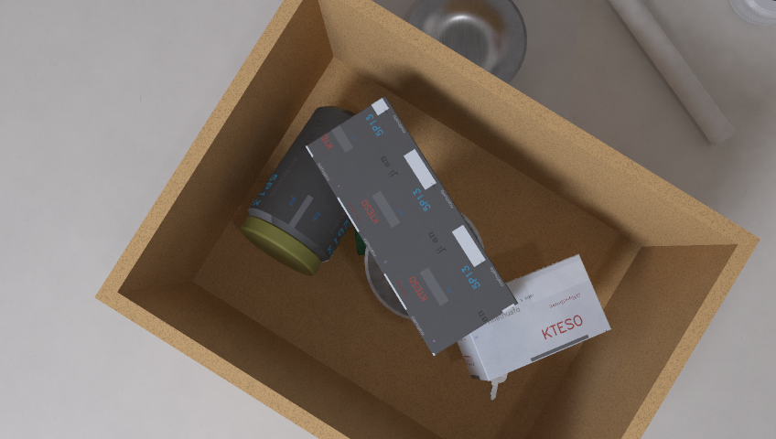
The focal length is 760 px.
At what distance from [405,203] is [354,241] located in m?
0.207

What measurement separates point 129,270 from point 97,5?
36.9cm

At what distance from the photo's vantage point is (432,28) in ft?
2.594

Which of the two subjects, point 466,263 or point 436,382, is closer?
point 466,263

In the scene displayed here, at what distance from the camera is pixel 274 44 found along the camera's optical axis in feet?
1.887

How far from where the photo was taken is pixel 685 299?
600 millimetres

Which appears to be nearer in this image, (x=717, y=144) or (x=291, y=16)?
(x=291, y=16)

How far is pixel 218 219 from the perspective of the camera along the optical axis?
0.733 m

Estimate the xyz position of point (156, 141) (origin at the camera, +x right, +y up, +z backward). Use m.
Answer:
(-0.242, 0.082, -0.793)

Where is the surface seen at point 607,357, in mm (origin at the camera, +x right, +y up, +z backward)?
(199, -125, -691)

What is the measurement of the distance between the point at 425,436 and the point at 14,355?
430 millimetres

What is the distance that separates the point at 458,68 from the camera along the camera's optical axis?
57.4 cm

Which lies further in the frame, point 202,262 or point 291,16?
point 202,262

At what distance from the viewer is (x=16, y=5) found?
799 mm

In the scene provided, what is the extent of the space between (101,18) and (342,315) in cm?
40.2

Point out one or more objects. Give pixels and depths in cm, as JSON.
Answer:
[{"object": "box", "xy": [411, 226], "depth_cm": 58.5}]

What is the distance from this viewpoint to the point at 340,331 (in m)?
0.782

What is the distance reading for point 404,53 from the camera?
61.5 centimetres
